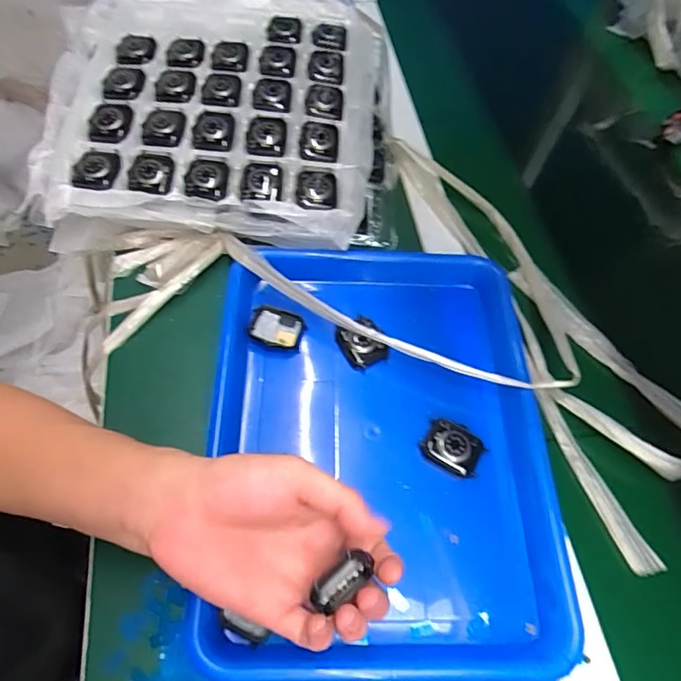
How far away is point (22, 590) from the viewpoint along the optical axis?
322mm

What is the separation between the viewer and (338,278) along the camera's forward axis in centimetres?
47.5

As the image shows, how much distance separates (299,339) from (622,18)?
0.710 m

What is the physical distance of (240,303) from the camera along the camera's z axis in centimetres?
44.7

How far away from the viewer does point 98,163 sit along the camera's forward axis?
0.447m

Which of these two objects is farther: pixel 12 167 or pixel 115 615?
pixel 12 167

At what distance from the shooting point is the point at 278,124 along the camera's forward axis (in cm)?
48.6

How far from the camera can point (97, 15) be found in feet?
1.871

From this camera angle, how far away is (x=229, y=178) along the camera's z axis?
461mm

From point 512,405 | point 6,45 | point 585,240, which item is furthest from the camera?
point 6,45

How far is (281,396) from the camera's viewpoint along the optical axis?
424 millimetres

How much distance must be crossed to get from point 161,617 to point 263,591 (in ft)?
0.362

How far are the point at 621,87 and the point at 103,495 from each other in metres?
0.888

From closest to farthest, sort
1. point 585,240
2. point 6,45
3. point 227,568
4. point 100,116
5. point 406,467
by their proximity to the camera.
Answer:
1. point 227,568
2. point 406,467
3. point 100,116
4. point 585,240
5. point 6,45

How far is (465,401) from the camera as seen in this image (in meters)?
0.438

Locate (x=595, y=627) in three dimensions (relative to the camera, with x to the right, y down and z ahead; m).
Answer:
(0.175, 0.197, 0.345)

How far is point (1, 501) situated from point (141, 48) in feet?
1.517

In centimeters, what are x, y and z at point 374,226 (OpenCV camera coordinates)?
(3.3, -10.8, 48.4)

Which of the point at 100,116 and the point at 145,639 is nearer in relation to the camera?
the point at 145,639

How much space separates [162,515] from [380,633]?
169 millimetres

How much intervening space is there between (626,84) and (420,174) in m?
0.446

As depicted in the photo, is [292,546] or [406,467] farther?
[406,467]

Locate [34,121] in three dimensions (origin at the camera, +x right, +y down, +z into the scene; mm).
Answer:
(-741, -530, 1227)
